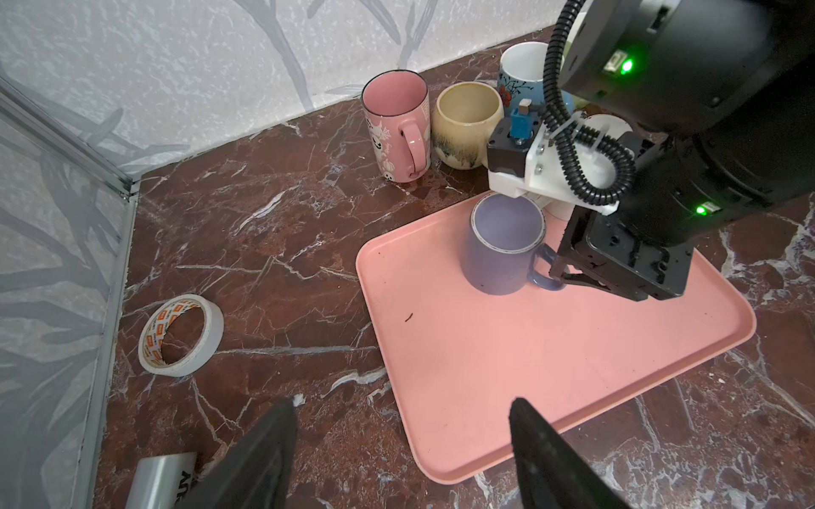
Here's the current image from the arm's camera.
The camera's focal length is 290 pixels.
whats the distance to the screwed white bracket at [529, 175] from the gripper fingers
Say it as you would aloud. seventeen centimetres
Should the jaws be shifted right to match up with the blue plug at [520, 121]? yes
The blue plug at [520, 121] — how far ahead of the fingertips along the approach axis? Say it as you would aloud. fifteen centimetres
